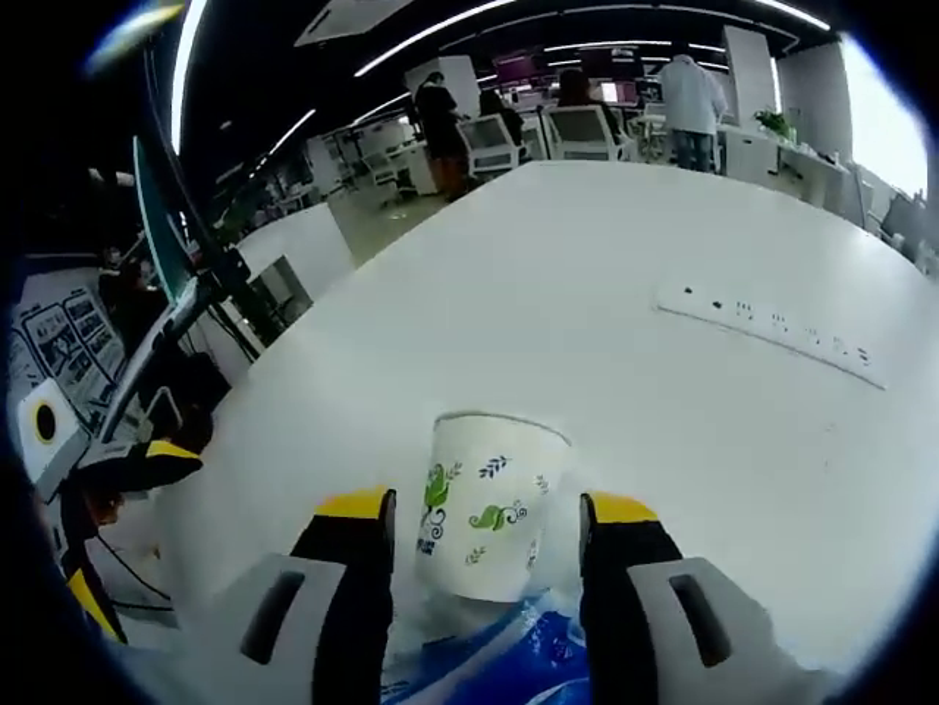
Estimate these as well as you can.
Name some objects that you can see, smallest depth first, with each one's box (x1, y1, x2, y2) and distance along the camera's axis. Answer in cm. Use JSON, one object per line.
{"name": "white paper cup", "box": [417, 411, 571, 602], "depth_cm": 11.9}
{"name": "white office chair", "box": [544, 104, 638, 162], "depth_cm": 165.1}
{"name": "white office chair", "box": [643, 103, 672, 162], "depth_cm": 208.4}
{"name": "white office chair", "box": [458, 115, 522, 178], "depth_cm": 210.6}
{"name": "white office chair", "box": [364, 153, 398, 206], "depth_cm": 375.2}

